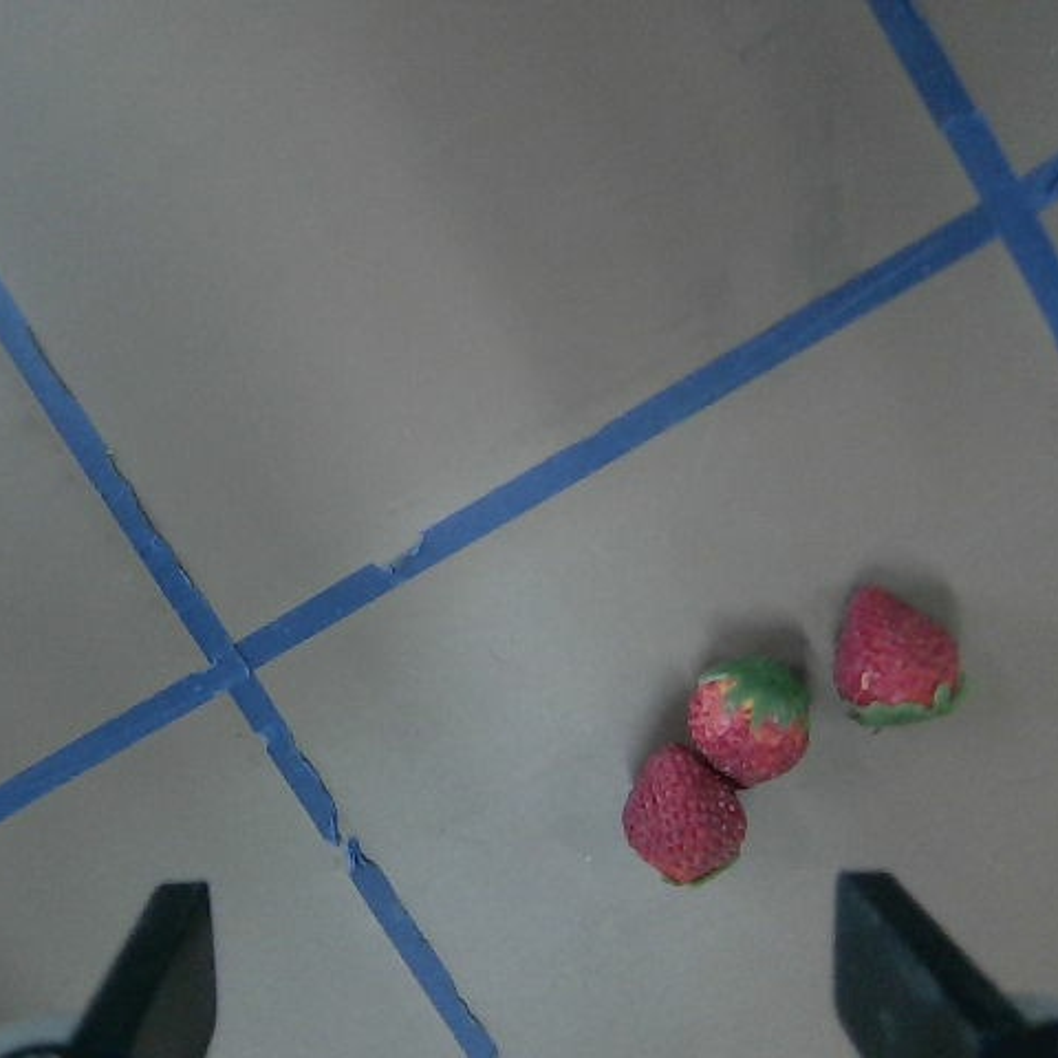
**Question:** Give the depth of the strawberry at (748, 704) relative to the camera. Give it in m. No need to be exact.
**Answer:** 0.26

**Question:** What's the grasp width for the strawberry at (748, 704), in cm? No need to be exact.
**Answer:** 3

